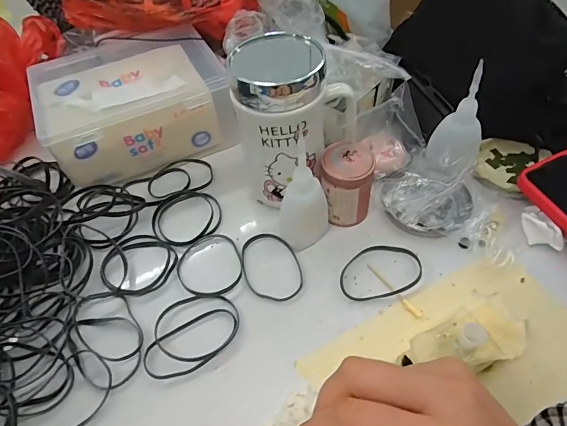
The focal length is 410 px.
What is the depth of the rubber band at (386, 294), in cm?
34.2
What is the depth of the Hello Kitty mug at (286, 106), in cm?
35.1
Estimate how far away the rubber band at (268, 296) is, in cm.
35.0
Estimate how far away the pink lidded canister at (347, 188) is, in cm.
36.1
